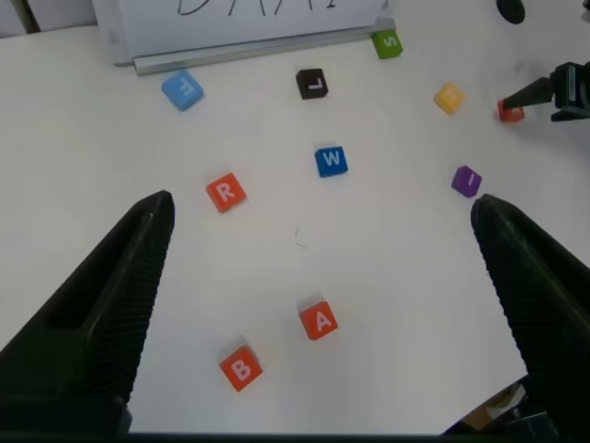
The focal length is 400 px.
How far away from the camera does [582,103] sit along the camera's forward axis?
0.46m

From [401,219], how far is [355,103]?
0.499ft

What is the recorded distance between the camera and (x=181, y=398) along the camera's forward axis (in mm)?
361

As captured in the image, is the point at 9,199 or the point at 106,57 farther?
the point at 106,57

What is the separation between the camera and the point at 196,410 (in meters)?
0.36

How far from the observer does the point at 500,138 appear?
56.3 cm

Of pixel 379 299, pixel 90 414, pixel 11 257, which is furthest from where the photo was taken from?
pixel 379 299

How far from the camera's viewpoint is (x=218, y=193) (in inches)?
15.56

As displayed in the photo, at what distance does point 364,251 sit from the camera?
454mm

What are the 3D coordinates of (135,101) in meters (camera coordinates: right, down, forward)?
(-0.162, -0.122, 0.400)

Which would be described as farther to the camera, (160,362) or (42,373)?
(160,362)

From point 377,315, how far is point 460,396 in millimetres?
140

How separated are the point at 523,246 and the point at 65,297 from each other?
4.08 inches

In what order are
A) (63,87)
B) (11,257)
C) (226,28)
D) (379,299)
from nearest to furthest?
(11,257)
(63,87)
(226,28)
(379,299)

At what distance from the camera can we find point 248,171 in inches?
16.77

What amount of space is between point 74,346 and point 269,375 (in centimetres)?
34.7

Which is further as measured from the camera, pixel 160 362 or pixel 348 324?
pixel 348 324

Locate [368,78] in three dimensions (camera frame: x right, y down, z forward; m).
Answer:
(0.093, -0.182, 0.503)

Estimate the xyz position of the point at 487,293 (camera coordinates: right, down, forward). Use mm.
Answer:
(243, 91, 502)

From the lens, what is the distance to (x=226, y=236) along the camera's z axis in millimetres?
405

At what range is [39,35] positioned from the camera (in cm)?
38.0

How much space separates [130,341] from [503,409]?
54.2 centimetres

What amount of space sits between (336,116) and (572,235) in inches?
15.50
